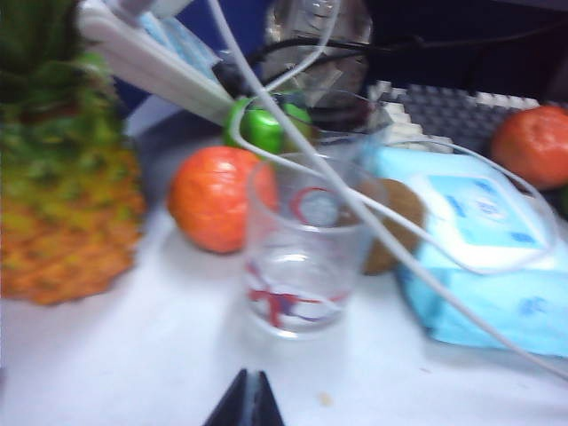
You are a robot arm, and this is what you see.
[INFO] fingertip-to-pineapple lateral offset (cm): left: 10.6
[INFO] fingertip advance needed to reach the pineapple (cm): 12.2
